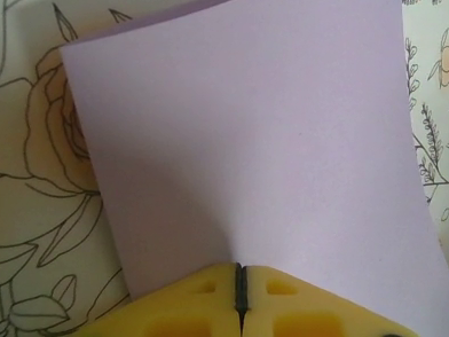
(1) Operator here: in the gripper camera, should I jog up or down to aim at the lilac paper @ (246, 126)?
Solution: Shift up, then it points at the lilac paper.
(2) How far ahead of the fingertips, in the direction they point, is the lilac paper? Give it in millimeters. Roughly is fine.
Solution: About 13mm.
